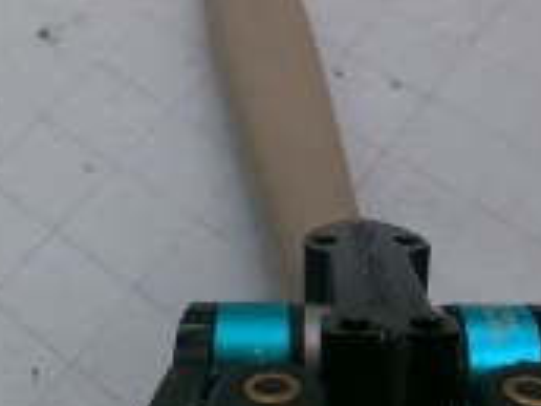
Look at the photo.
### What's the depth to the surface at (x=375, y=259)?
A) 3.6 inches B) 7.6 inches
A) 3.6 inches

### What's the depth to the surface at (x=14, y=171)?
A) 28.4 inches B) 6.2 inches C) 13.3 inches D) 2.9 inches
B) 6.2 inches

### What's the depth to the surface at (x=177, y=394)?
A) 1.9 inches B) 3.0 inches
B) 3.0 inches

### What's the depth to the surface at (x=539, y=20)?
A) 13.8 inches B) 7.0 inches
B) 7.0 inches

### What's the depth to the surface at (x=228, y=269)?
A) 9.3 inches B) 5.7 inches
B) 5.7 inches

